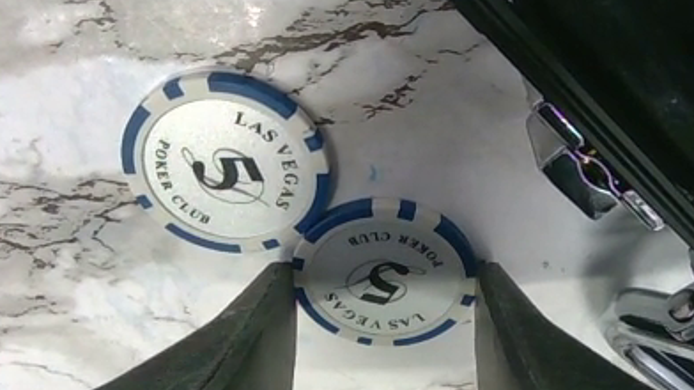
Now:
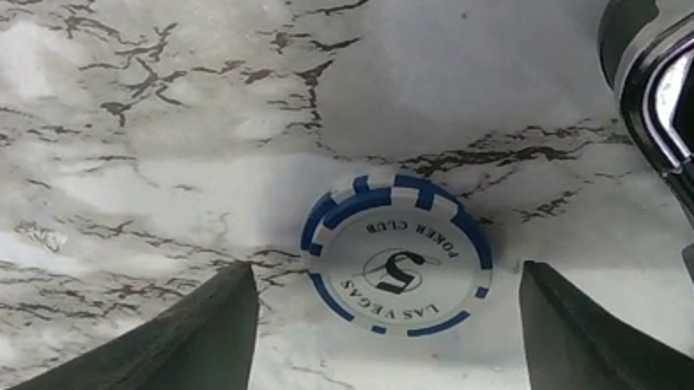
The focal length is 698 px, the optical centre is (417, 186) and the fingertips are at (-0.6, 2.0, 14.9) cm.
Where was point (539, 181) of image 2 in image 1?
[375, 66]
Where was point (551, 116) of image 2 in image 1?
out of view
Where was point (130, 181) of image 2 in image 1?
out of view
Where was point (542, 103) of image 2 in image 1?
out of view
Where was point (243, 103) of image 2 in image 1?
[20, 0]
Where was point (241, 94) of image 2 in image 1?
out of view
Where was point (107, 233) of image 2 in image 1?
out of view
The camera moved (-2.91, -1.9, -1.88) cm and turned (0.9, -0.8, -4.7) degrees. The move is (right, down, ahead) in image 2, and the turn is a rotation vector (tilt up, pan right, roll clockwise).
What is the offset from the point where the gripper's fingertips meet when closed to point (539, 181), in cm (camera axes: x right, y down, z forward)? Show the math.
Same point in image 1: (375, 66)
Lens distortion: small
Corrected for the turn = (375, 66) rotated by (-0.9, 0.8, 4.7) degrees = (394, 75)
Disparity in x = 394 - 539 = -145 px
Pixels from centre = 394 - 417 = -23 px
Depth = (focal length * move right - pixels from centre * move ahead) / disparity = (698 * (-2.91) - (-23) * (-1.88)) / (-145) = (-2031.18 - 43.24) / (-145) = -2074.42 / (-145) = 14.3 cm
Right of the camera = (x - centre x) * depth / focal length = (539 - 417) * 14.3 / 698 = 2.5 cm
Down from the camera = (y - centre y) * depth / focal length = (181 - 186) * 14.3 / 698 = -0.1 cm
From the fingertips = (right, down, depth) - fingertips = (2.5, -0.1, 14.3) - (-0.6, 2.0, 14.9) = (3.1, -2.1, -0.6) cm
Between the fingers? maybe
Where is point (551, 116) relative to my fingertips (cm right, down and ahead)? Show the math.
Same point in image 1: out of view, so can't triangulate
Depth: about 13.5 cm
Right of the camera = (x - centre x) * depth / focal length = (551 - 417) * 13.5 / 698 = 2.6 cm
Down from the camera = (y - centre y) * depth / focal length = (116 - 186) * 13.5 / 698 = -1.4 cm
From the fingertips = (right, down, depth) - fingertips = (2.6, -1.4, 13.5) - (-0.6, 2.0, 14.9) = (3.2, -3.4, -1.4) cm
Between the fingers? no
